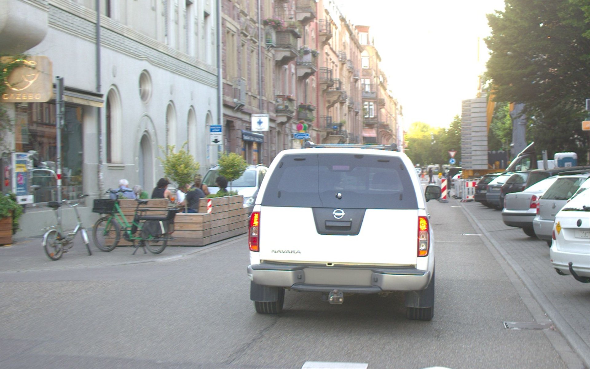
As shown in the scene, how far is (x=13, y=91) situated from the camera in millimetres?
20061

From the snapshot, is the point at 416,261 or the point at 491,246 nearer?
the point at 416,261

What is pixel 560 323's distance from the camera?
10.9 metres

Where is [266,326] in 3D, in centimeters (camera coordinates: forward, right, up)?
(1016, -25, -139)

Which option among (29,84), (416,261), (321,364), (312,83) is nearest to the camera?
(321,364)

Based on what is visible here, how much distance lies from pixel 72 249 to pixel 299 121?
137 ft

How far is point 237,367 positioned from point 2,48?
13508 mm

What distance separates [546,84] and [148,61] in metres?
17.1

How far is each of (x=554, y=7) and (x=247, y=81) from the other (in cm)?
1395

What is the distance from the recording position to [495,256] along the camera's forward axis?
1880 centimetres

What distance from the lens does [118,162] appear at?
2765 cm

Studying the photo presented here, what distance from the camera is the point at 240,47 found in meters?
44.2

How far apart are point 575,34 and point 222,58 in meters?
13.7

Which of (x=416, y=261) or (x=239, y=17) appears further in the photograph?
(x=239, y=17)

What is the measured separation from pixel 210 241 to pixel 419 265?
36.4 feet

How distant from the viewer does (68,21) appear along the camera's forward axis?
79.4 feet

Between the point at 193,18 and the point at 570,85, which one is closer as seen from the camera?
the point at 193,18

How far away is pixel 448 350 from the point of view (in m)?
9.21

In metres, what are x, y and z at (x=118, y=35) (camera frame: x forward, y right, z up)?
(27.98, -4.63, 3.84)

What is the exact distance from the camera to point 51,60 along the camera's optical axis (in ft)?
65.5

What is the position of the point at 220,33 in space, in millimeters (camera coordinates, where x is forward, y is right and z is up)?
(40989, -2832, 5711)

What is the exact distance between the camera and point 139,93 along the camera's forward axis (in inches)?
1174

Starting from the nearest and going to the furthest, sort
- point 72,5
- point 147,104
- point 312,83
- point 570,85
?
point 72,5 → point 147,104 → point 570,85 → point 312,83
